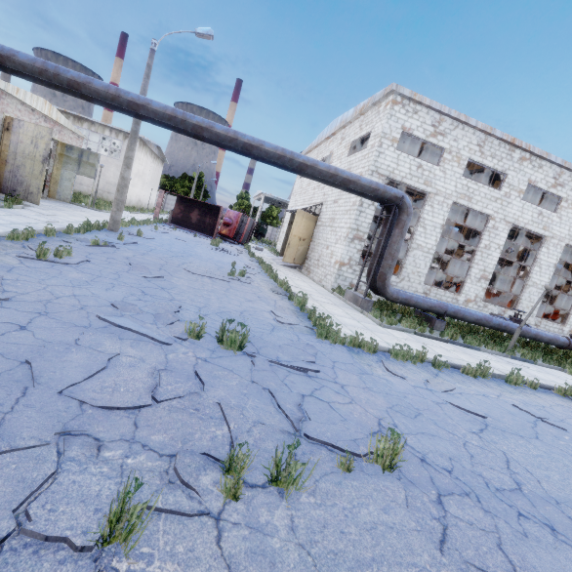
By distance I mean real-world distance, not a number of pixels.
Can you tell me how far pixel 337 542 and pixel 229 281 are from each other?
944 centimetres

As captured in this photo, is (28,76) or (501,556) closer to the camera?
(501,556)

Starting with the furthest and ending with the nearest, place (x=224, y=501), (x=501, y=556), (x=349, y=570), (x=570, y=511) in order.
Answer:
(x=570, y=511) → (x=501, y=556) → (x=224, y=501) → (x=349, y=570)

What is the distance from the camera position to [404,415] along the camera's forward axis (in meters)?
5.05

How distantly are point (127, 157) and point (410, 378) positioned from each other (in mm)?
15009

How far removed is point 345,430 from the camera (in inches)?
157

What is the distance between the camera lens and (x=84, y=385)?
328 cm

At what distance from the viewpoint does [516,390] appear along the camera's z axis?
8.57m

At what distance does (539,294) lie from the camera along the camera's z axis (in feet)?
70.0

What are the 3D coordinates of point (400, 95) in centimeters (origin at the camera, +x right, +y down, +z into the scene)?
(604, -1013, 1647)

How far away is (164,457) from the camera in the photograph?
2753mm

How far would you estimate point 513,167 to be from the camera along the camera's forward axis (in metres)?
18.9

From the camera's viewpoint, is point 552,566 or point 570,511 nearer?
point 552,566

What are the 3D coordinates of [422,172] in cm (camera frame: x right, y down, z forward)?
(766, -645, 1774)

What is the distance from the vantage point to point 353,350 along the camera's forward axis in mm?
7630

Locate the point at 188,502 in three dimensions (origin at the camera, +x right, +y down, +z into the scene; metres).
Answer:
(-0.74, 1.64, 2.40)

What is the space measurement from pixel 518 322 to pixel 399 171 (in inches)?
405

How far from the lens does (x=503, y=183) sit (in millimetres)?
19069

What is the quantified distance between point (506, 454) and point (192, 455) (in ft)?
15.3

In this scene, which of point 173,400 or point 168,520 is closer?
point 168,520

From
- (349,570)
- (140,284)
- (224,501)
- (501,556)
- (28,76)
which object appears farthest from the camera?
(28,76)

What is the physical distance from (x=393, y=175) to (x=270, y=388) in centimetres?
1620

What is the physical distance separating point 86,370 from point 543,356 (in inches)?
779
